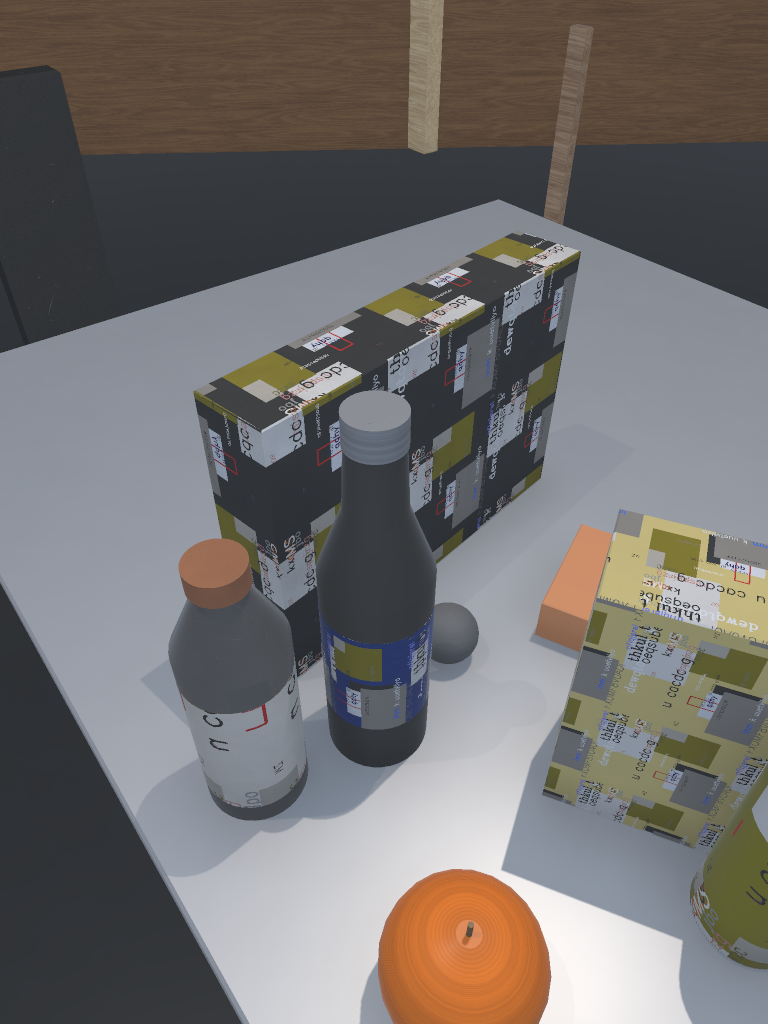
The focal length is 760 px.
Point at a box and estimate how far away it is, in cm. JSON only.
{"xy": [454, 382], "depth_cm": 46.9}
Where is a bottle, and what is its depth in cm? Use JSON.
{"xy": [376, 590], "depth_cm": 35.1}
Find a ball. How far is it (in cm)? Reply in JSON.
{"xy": [453, 633], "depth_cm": 47.7}
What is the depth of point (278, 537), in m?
0.408
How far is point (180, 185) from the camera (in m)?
3.067
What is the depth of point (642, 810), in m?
0.407
